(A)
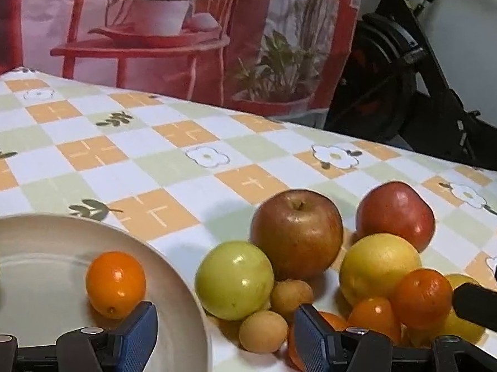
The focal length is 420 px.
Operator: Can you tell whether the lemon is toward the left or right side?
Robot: right
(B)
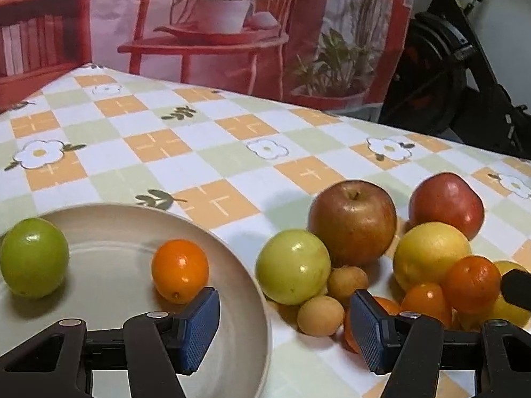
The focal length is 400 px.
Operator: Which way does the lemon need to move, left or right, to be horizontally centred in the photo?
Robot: left
